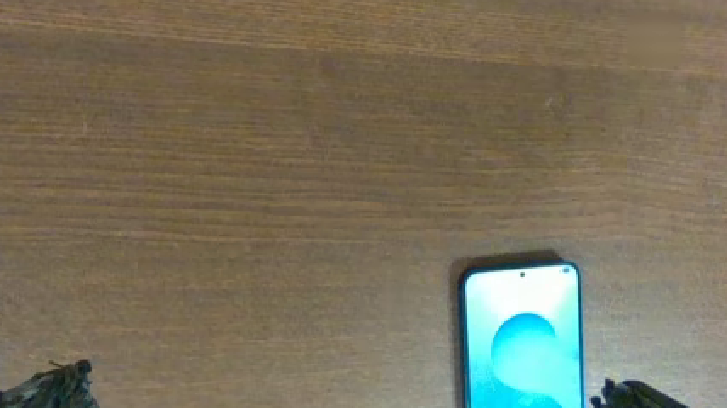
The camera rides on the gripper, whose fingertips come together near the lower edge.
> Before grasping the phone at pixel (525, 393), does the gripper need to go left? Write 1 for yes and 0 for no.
0
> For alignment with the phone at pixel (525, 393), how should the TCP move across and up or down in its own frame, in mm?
Move 100 millimeters to the right and 168 millimeters down.
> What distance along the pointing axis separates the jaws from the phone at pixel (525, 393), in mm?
Something like 174 millimeters.
